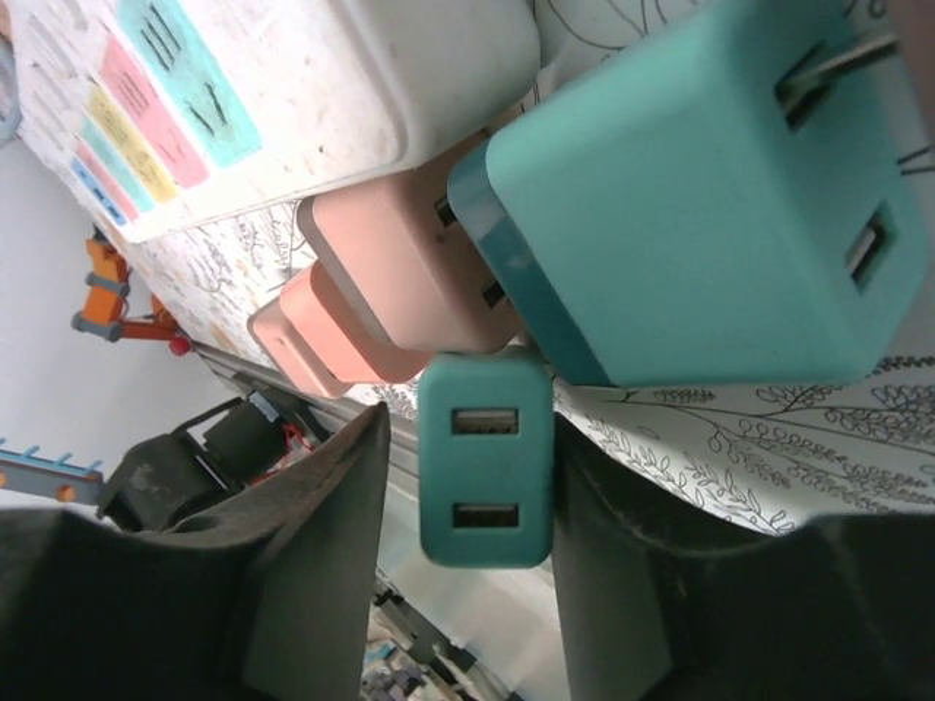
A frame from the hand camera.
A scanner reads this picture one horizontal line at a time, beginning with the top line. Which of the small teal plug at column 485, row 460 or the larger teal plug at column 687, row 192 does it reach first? the larger teal plug
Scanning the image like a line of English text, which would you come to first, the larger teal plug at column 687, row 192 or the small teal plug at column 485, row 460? the small teal plug
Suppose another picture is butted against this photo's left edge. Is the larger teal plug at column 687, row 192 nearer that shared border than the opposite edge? no
